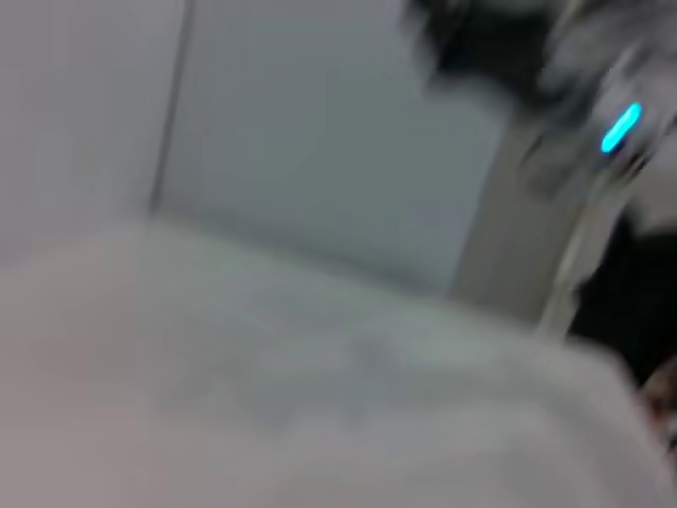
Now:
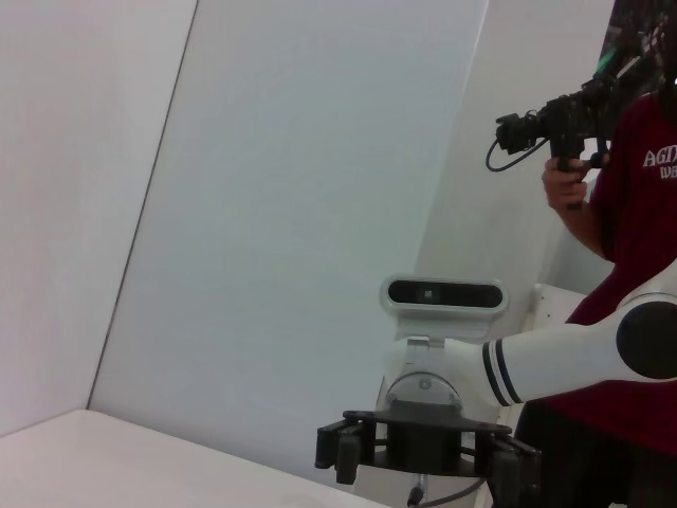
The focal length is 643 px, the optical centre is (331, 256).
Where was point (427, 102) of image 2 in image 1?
out of view
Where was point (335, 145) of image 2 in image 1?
out of view
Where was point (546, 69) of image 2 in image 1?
out of view
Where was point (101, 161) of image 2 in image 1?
out of view
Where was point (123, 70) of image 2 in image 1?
out of view
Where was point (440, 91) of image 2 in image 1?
out of view
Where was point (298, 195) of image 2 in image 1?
out of view
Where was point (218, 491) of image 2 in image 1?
[293, 329]
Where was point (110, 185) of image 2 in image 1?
out of view
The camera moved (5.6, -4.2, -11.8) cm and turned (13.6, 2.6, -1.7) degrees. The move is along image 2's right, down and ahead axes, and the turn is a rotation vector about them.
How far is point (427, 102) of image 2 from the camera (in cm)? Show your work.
Match in image 1: out of view, so can't triangulate
Estimated depth ≈ 89.8 cm
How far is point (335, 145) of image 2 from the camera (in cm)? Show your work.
Match in image 1: out of view, so can't triangulate
Estimated depth ≈ 90.1 cm
